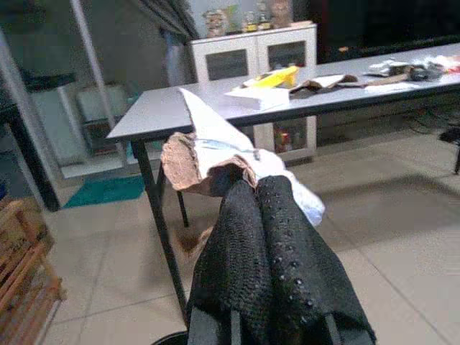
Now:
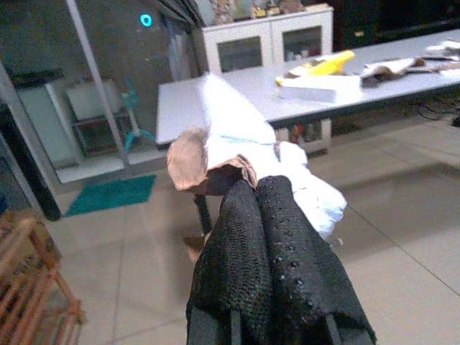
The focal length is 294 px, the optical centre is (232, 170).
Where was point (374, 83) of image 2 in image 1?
[306, 95]
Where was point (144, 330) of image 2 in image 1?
[113, 308]
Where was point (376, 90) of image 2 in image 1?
[302, 100]
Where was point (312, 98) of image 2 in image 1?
[248, 106]
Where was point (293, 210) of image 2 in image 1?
on the gripper
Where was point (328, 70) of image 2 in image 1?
[273, 82]
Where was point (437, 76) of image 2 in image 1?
[363, 90]
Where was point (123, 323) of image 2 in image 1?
[96, 301]
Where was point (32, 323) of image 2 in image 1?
[10, 289]
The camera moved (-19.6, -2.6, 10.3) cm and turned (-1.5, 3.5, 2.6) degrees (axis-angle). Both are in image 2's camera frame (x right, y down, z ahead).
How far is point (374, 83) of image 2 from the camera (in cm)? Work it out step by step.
Match in image 1: (306, 95)
Lens distortion: small
Corrected for the turn = (306, 95) rotated by (1.5, -3.5, -2.6) degrees = (284, 85)
Shift in x = 284 - 374 = -90 px
Pixels from centre = 284 - 232 = 52 px
Depth = (focal length * move right - pixels from centre * move ahead) / shift = (294 * (-19.6) - 52 * 10.3) / (-90) = (-5762.4 - 535.6) / (-90) = -6298 / (-90) = 70.0 cm
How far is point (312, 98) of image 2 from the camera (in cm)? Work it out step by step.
Match in image 1: (248, 106)
Lens distortion: small
Corrected for the turn = (248, 106) rotated by (1.5, -3.5, -2.6) degrees = (227, 98)
Shift in x = 227 - 312 = -85 px
Pixels from centre = 227 - 232 = -5 px
Depth = (focal length * move right - pixels from centre * move ahead) / shift = (294 * (-19.6) - (-5) * 10.3) / (-85) = (-5762.4 - (-51.5)) / (-85) = -5710.9 / (-85) = 67.2 cm
